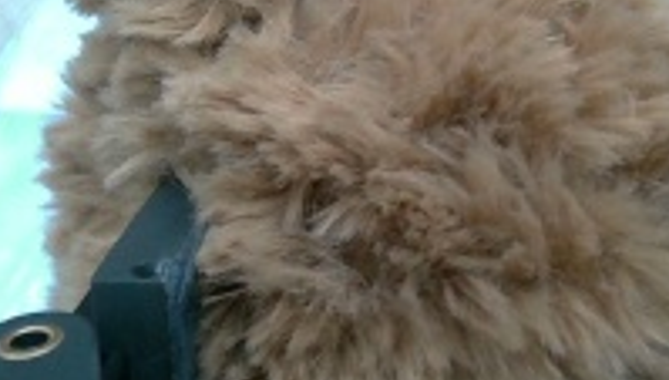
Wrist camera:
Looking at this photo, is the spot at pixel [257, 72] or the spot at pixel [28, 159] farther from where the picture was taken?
spot at pixel [28, 159]
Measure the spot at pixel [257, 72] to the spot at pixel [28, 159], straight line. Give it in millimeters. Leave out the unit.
402
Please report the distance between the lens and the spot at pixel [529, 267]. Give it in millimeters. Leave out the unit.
75
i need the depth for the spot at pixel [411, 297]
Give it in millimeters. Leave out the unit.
77
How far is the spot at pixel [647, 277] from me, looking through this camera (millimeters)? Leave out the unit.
75
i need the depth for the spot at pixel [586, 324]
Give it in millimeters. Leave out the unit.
74
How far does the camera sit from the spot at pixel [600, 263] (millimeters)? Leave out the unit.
76
